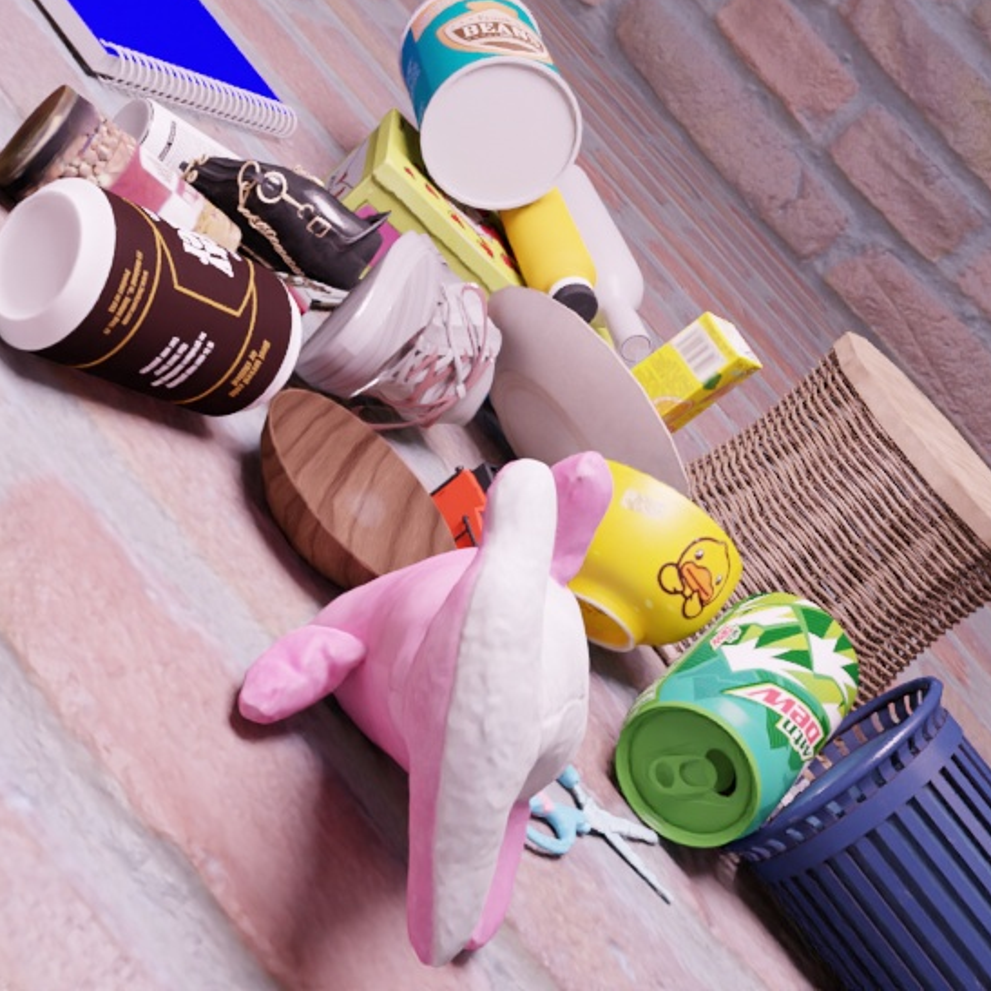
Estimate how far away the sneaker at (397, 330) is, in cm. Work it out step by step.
Edge pixels: (429, 239), (300, 383)
True size across the view ≈ 10.3 cm
Size in pixels = √((429 − 300)² + (383 − 239)²) = 193 px
Focal length ≈ 1660 px
Depth = focal length × true size / size in pixels = 1660 × 10.3 / 193 = 88.6 cm
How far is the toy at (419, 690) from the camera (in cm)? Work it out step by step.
Edge pixels: (246, 720), (597, 454)
True size across the view ≈ 16.1 cm
Size in pixels = √((597 − 246)² + (720 − 454)²) = 440 px
Depth = focal length × true size / size in pixels = 1660 × 16.1 / 440 = 60.7 cm
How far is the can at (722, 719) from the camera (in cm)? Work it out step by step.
Edge pixels: (837, 620), (642, 820)
True size across the view ≈ 14.2 cm
Size in pixels = √((837 − 642)² + (820 − 620)²) = 279 px
Depth = focal length × true size / size in pixels = 1660 × 14.2 / 279 = 84.5 cm
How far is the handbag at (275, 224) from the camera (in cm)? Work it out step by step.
Edge pixels: (197, 160), (366, 273)
True size across the view ≈ 10.1 cm
Size in pixels = √((366 − 197)² + (273 − 160)²) = 203 px
Depth = focal length × true size / size in pixels = 1660 × 10.1 / 203 = 82.6 cm
